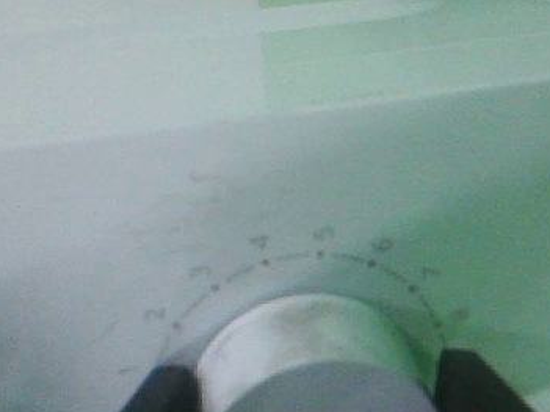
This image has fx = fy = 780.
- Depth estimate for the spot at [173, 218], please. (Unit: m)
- 0.110 m.
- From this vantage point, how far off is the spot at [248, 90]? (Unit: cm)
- 11.6 cm.
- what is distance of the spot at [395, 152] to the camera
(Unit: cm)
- 11.0 cm.
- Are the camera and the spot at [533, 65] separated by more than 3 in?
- Yes.
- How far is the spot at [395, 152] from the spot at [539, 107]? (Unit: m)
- 0.021 m.
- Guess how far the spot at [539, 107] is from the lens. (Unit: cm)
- 11.0 cm.
